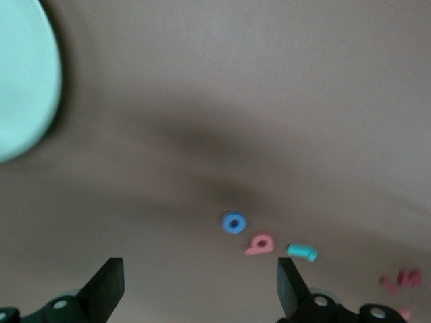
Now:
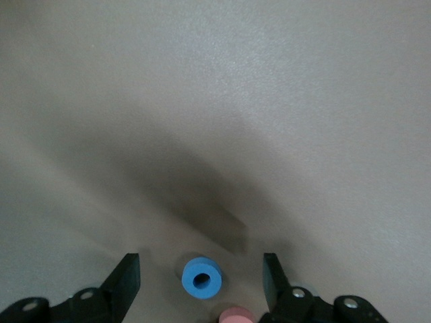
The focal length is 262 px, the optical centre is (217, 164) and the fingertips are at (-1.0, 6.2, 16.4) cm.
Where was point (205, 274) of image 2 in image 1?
[236, 220]
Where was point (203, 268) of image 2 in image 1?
[234, 217]
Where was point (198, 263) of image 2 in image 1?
[231, 215]
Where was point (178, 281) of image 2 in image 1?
[219, 227]
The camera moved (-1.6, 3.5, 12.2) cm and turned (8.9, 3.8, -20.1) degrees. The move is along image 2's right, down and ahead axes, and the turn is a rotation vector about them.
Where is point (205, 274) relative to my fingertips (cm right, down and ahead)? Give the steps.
Same point in image 1: (236, 220)
Lens distortion: small, but the point shifts too little to triangulate reliably
Depth by eye: about 16.6 cm
Right of the camera = (x - centre x) * depth / focal length = (205 - 217) * 16.6 / 262 = -0.8 cm
Down from the camera = (y - centre y) * depth / focal length = (274 - 164) * 16.6 / 262 = 7.0 cm
Offset = (right, down, depth) - fingertips = (-0.8, 7.0, 16.6) - (-1.0, 6.2, 16.4) = (0.2, 0.8, 0.2) cm
If I closed now, would that point be between the fingertips? yes
